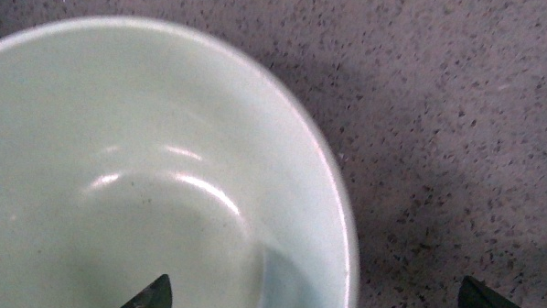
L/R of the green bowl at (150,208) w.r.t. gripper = left
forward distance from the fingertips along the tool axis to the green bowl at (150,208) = 4.0cm
